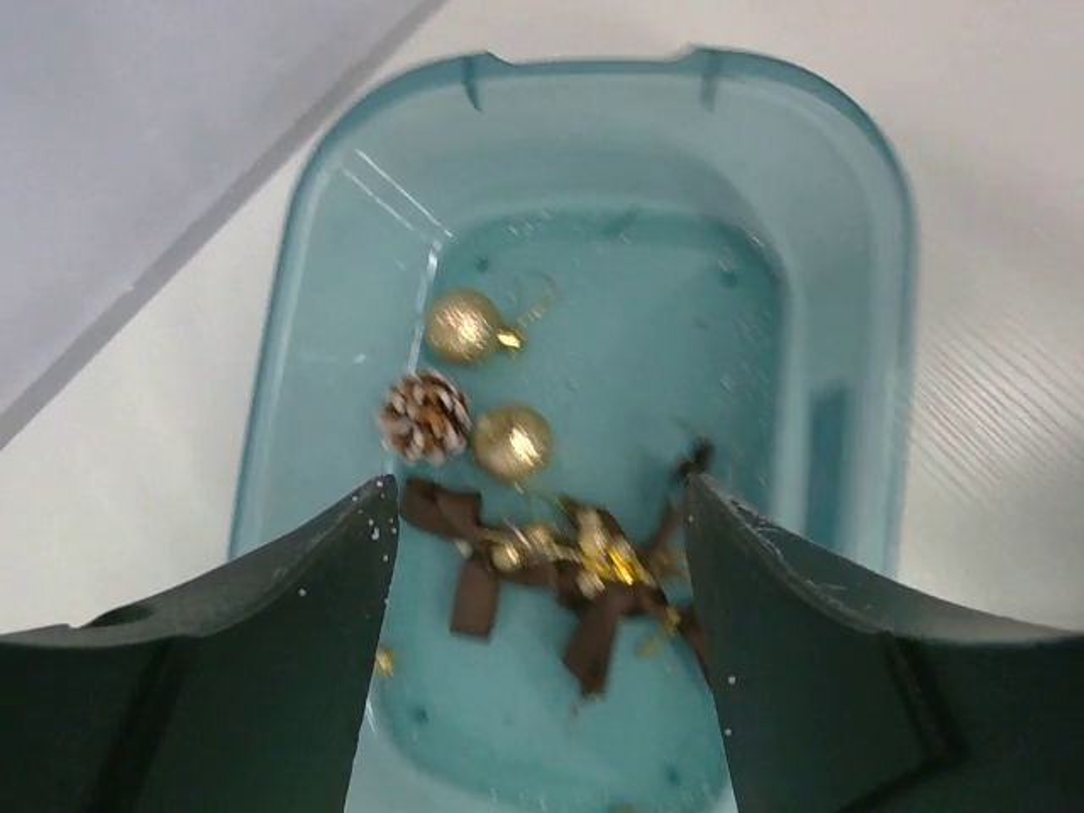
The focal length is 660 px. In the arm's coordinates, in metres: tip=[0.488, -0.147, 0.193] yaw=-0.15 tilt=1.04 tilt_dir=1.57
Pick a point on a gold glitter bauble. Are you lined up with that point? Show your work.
Gold glitter bauble: at (514, 436)
Spot straight below the gripper: (634, 497)
Gap right in the picture: about -0.051 m
Gap up in the picture: about 0.027 m
Picture right, in the arm's axes = (cos(yaw), sin(yaw)) = (cos(-0.15), sin(-0.15)) = (0.989, -0.149)
Picture up, in the arm's axes = (-sin(yaw), cos(yaw)) = (0.149, 0.989)
Move = gap right * picture right + gap up * picture up = -0.051 * (0.989, -0.149) + 0.027 * (0.149, 0.989) = (-0.046, 0.034) m
Goal = tip + move = (0.488, -0.147) + (-0.046, 0.034) = (0.442, -0.113) m
Length of the move = sqrt((-0.046)^2 + 0.034^2) = 0.057 m
Lined up (within 0.02 m)? 0.057 >= 0.02, so no
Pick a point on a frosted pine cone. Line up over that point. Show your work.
Frosted pine cone: at (424, 419)
Spot straight below the gripper: (634, 497)
Gap right in the picture: about -0.093 m
Gap up in the picture: about 0.036 m
Picture right, in the arm's axes = (cos(yaw), sin(yaw)) = (cos(-0.15), sin(-0.15)) = (0.989, -0.149)
Picture up, in the arm's axes = (-sin(yaw), cos(yaw)) = (0.149, 0.989)
Move = gap right * picture right + gap up * picture up = -0.093 * (0.989, -0.149) + 0.036 * (0.149, 0.989) = (-0.087, 0.049) m
Goal = tip + move = (0.488, -0.147) + (-0.087, 0.049) = (0.401, -0.098) m
Length of the move = sqrt((-0.087)^2 + 0.049^2) = 0.100 m
Lined up to begin with (within 0.02 m)? 0.100 >= 0.02, so no
